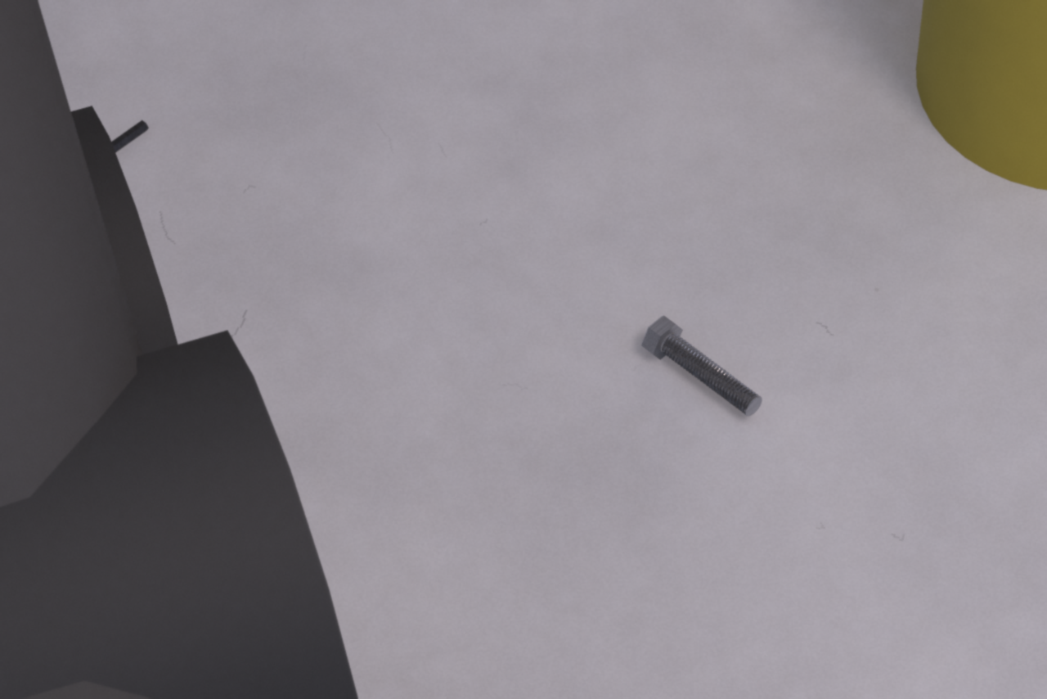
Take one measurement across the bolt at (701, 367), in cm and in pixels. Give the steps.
Physical size ≈ 3.5 cm
Edge pixels: (648, 327), (758, 409)
Apparent size = √((758 − 648)² + (409 − 327)²) = 137 px
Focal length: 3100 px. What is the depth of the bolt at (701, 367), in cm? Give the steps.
Distance = focal length × physical size ÷ apparent size = 3100 × 3.5 ÷ 137 = 79.2 cm
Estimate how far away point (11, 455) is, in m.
0.436
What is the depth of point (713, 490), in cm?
74.1
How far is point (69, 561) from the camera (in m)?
0.431
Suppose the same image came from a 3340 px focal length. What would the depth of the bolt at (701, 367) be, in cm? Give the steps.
Distance = focal length × physical size ÷ apparent size = 3340 × 3.5 ÷ 137 = 85.3 cm
